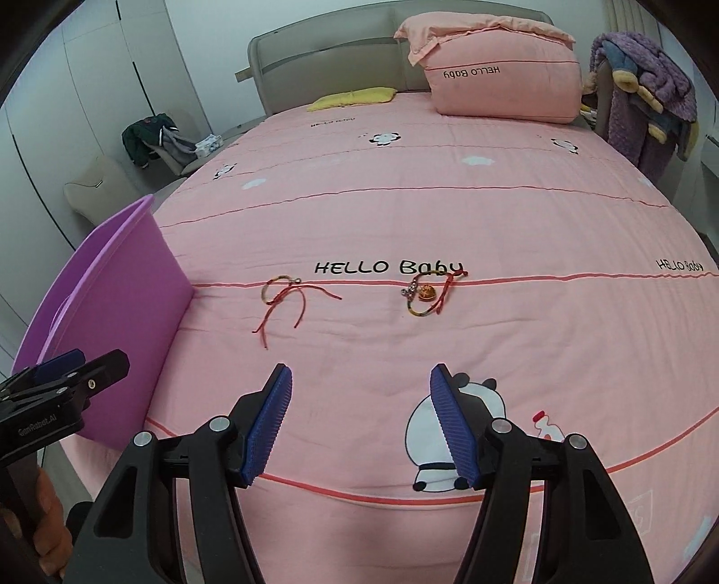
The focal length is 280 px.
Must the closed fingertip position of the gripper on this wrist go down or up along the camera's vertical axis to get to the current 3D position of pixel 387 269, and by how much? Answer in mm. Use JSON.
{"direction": "up", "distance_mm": 85}

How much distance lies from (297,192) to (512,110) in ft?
2.76

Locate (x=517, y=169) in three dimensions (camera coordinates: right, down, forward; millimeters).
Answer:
(347, -309, 491)

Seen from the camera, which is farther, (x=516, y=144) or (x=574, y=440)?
(x=516, y=144)

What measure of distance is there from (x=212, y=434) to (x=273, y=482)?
0.18 m

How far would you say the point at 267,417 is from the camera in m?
0.09

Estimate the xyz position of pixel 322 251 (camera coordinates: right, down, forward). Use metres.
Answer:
(-0.058, -0.084, 0.406)

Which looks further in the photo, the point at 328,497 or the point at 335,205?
the point at 335,205

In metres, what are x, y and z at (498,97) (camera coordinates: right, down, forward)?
(0.478, -0.733, 0.668)

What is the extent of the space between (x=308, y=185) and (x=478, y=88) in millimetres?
706

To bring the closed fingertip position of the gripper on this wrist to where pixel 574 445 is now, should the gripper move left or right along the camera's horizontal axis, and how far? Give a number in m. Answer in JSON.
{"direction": "right", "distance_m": 0.065}

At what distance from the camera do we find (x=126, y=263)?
25.3 cm

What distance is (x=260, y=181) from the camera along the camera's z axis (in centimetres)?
67.0

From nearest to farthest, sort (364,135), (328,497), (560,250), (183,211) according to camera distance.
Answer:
(328,497), (560,250), (183,211), (364,135)

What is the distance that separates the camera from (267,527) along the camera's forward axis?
17.5 cm

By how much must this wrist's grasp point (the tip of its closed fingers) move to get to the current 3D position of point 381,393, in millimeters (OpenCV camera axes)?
(17, 45, 124)

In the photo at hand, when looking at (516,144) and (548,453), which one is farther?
(516,144)

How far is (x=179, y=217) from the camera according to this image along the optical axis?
0.67 metres

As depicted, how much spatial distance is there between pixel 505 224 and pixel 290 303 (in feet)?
1.12

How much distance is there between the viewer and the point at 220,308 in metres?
0.37

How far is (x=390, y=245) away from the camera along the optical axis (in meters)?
0.39

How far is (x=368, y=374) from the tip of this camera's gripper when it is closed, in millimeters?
143

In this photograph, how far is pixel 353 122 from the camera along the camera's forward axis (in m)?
0.90

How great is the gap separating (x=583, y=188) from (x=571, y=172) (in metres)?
0.08

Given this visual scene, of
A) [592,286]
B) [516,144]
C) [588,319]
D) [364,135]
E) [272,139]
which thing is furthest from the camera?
[272,139]

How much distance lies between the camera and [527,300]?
0.936 ft

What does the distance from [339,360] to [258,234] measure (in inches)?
12.87
